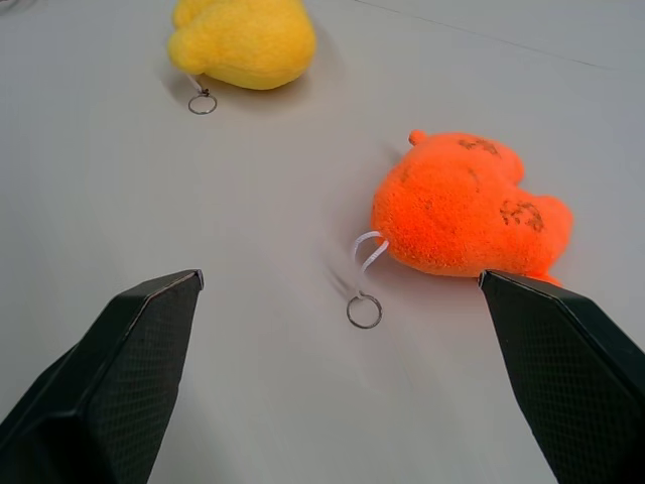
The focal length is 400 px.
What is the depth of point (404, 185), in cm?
18.3
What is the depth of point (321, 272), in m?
0.21
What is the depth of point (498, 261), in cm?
17.5
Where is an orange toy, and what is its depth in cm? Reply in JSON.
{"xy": [460, 208], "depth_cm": 17.3}
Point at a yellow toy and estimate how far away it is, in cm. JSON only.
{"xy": [242, 40], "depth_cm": 23.7}
